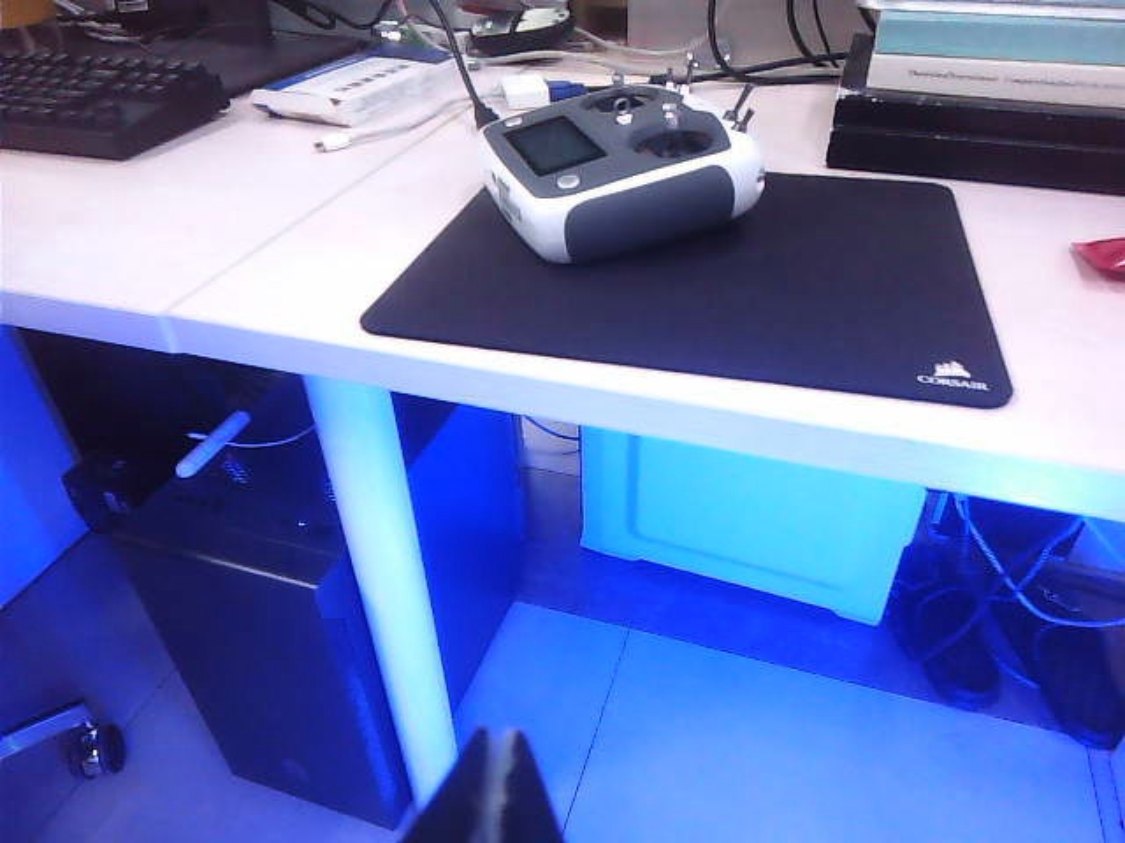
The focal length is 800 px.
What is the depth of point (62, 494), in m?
1.369
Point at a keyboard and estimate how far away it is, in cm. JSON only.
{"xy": [99, 106], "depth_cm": 65.2}
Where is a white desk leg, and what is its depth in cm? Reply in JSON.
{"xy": [354, 413], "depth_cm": 54.8}
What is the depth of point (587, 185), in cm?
44.3
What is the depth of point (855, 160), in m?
0.583
